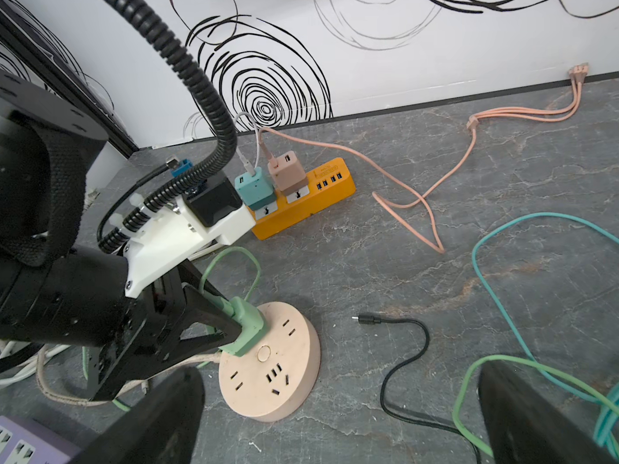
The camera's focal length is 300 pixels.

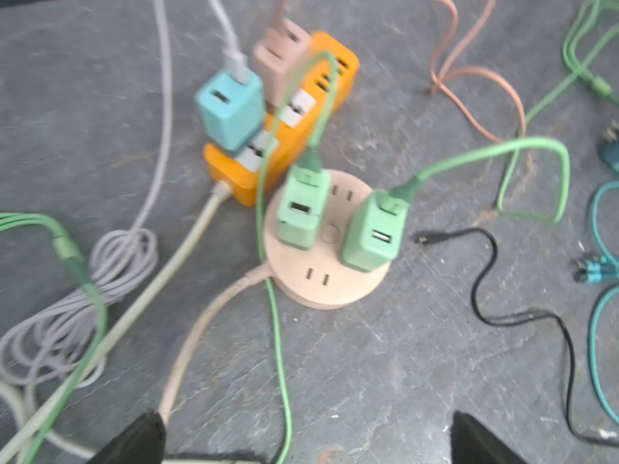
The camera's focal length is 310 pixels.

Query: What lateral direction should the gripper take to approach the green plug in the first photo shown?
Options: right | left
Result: left
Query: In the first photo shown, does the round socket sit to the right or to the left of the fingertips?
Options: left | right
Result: left
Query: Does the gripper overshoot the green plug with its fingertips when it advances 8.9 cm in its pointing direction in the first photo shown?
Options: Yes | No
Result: No
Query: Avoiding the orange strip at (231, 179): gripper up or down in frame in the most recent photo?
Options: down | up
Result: down
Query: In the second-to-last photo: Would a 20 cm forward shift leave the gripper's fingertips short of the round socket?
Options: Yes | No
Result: No
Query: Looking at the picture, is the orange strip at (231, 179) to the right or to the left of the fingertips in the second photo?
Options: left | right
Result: left
